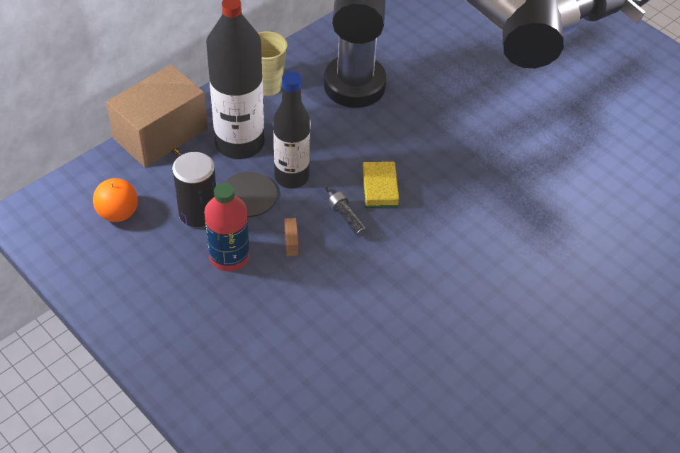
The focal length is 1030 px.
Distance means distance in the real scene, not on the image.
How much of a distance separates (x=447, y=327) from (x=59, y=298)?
609 mm

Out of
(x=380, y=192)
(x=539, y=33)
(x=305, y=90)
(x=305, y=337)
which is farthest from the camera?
(x=305, y=90)

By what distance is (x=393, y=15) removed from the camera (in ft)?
6.78

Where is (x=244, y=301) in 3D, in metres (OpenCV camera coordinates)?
(-0.150, 0.119, 1.623)

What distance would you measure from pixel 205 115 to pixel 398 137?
347 mm

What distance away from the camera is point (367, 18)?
68.49 inches

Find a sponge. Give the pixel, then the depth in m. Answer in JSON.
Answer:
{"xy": [380, 185], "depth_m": 1.752}

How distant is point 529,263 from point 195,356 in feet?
1.84

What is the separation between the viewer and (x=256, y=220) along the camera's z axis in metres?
1.73

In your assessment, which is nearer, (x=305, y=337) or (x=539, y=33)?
(x=539, y=33)

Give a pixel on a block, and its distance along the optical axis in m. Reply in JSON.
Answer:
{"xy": [291, 236], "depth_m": 1.669}

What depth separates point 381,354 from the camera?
1572 mm

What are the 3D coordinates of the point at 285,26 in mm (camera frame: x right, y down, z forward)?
(-138, -502, 2584)

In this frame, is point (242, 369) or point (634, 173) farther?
point (634, 173)

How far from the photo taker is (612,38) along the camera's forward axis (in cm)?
204.4

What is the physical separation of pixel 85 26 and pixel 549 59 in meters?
1.03

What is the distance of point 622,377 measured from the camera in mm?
1561

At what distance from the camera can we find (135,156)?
1.79 meters

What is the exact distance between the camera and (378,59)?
198.3 centimetres
